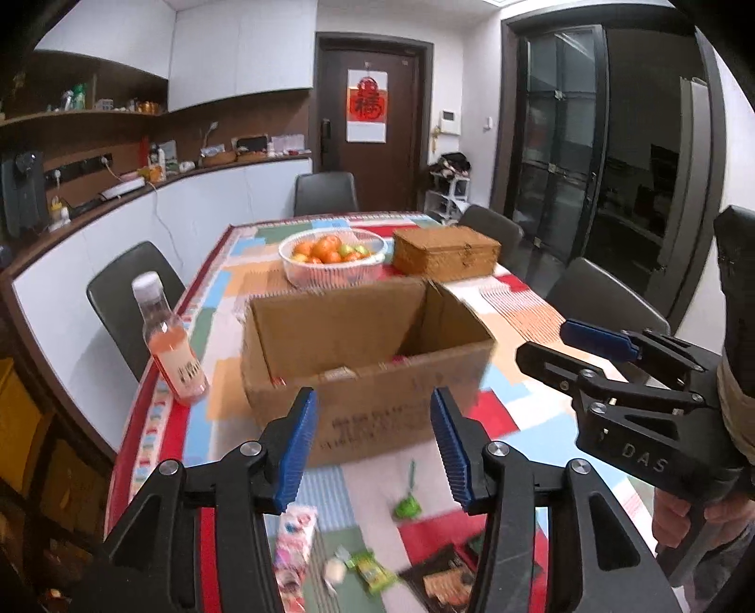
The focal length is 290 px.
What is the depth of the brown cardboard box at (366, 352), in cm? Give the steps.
Real size ≈ 19.8 cm
Endpoints: (357, 286), (382, 453)
Apparent size = √((382 − 357)² + (453 − 286)²) = 169 px
Distance = focal length × real size ÷ apparent size = 290 × 19.8 ÷ 169 = 34.0 cm
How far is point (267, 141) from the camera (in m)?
1.743
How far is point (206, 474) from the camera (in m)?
0.067
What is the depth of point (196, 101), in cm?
121.6
